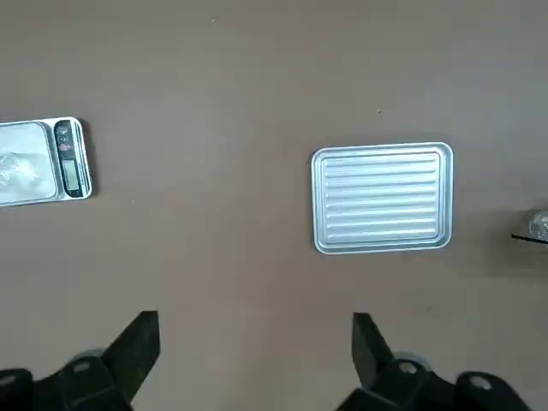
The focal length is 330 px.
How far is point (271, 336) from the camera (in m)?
0.67
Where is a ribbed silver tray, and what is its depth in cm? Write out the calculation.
Location: (383, 197)
Edge pixels: (312, 201), (452, 195)
Size in pixels = sqrt((452 - 312)**2 + (201 - 195)**2) = 140 px
Actual size ~ 26.0 cm
Distance = focal length * actual size / size in pixels = 330 * 26.0 / 140 = 61.3 cm
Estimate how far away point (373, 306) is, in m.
0.66
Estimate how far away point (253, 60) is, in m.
0.59
